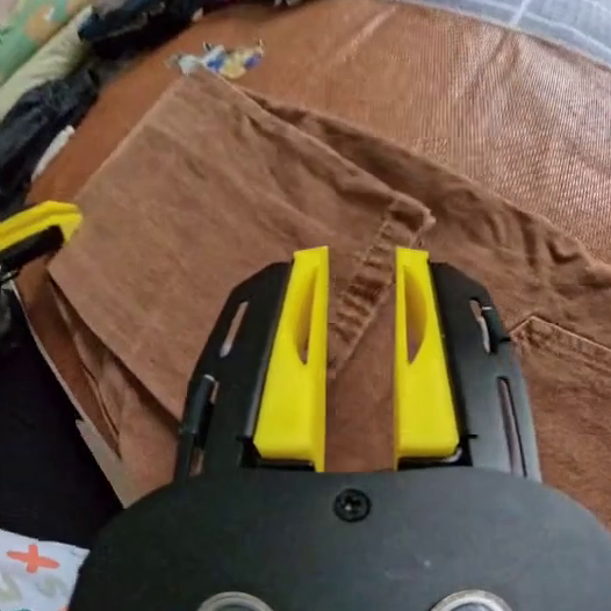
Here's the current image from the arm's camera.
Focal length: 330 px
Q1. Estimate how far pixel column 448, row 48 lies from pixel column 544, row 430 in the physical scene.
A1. 56.1 centimeters.

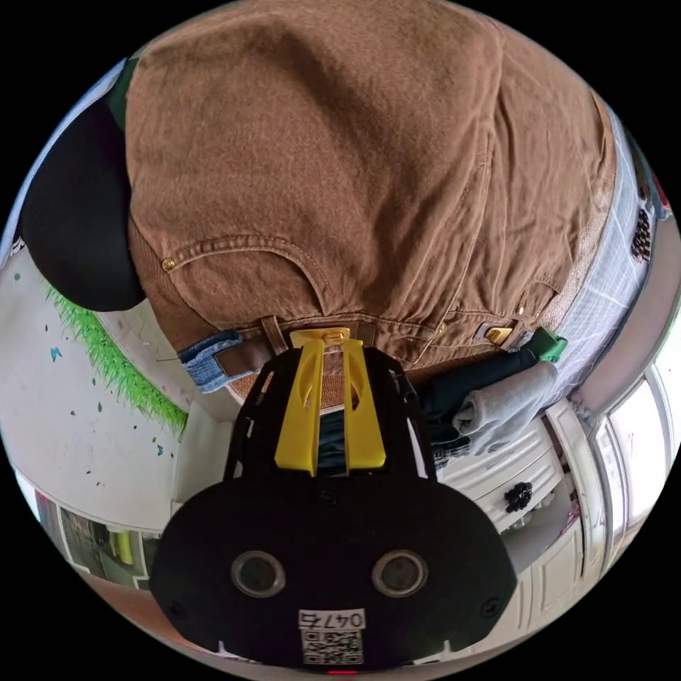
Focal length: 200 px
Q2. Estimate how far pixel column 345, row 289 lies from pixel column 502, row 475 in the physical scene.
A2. 177.0 centimeters.

